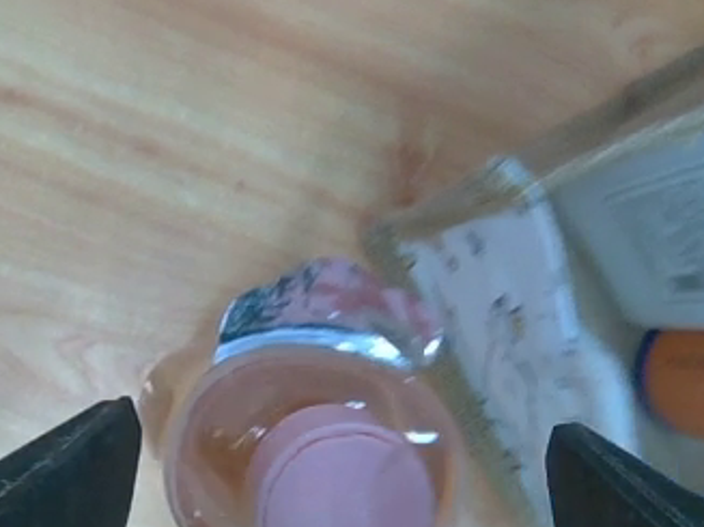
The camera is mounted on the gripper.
The actual distance between the surface at (x=446, y=78) and the surface at (x=153, y=39) is close to 11.7 cm.
The distance between the camera and the surface at (x=446, y=78) comes out to 35.0 cm.
Comparing the surface at (x=153, y=39) and the surface at (x=683, y=252), the smaller distance from the camera belongs to the surface at (x=683, y=252).
In the real scene, the surface at (x=498, y=183) and the surface at (x=670, y=18) are separated by 20.1 cm, point to point.
From the viewpoint of this photo, the surface at (x=575, y=508) is 12.8 cm away.
The distance between the camera and the surface at (x=498, y=183) comes out to 21.4 cm.
Seen from the camera, the surface at (x=416, y=188) lies at a depth of 34.5 cm.
